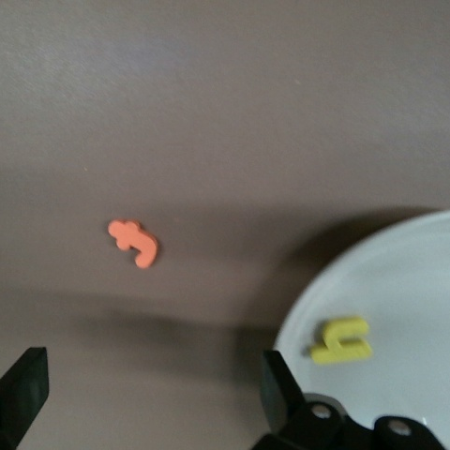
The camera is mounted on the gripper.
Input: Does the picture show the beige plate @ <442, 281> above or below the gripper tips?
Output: Above
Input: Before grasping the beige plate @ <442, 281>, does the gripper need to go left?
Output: No
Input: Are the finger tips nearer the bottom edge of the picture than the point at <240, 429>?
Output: No
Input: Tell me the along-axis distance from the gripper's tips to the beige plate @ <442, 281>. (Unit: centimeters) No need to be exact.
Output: 4 cm
